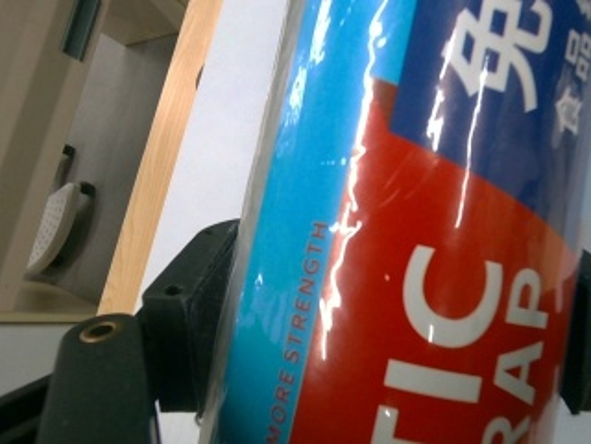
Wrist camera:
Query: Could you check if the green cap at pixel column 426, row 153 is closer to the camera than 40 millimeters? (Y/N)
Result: I can't spot any green cap.
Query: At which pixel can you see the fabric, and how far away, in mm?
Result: I can't see the fabric here.
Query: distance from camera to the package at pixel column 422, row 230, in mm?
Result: Estimated at 56 millimeters.
